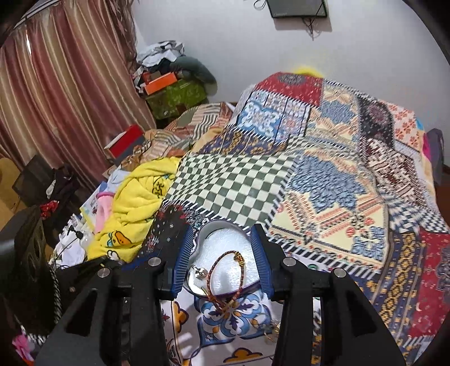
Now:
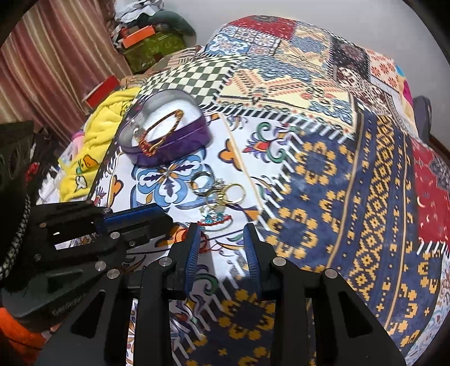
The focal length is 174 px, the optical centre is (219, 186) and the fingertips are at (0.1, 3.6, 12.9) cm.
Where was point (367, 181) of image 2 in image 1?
[381, 302]
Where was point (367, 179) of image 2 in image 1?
[382, 301]
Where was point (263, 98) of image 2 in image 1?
[314, 238]
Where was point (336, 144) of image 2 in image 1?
[365, 281]
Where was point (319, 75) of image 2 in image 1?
[359, 183]
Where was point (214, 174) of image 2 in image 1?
[271, 315]
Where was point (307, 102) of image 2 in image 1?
[351, 240]
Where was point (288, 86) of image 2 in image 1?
[336, 221]
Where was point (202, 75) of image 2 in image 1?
[251, 189]
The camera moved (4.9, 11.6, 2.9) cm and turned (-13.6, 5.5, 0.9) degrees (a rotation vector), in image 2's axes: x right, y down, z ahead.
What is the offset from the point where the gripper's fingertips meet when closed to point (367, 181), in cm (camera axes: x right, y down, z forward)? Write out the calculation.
Match in image 1: (381, 302)
Lens distortion: too large to triangulate
Depth: about 12.2 cm
Right of the camera: about 14.2 cm
Down from the camera: about -0.5 cm
Offset = (right, down, depth) - fingertips = (14.2, -0.5, 12.2) - (0.1, 3.6, 12.9) = (14.1, -4.1, -0.7) cm
Between the fingers? no
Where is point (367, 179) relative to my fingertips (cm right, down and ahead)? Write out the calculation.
Match in image 1: (382, 301)
Lens distortion: too large to triangulate
Depth: about 12.2 cm
Right of the camera: about 14.2 cm
Down from the camera: about -0.7 cm
Offset = (right, down, depth) - fingertips = (14.2, -0.7, 12.2) - (0.1, 3.6, 12.9) = (14.1, -4.3, -0.7) cm
Between the fingers? no
